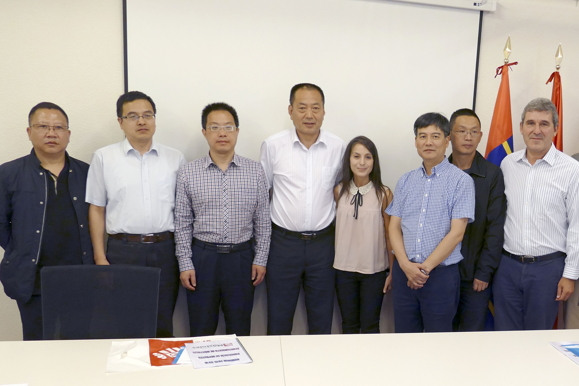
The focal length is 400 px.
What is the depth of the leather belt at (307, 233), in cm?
214.0
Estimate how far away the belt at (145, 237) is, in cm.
214.0
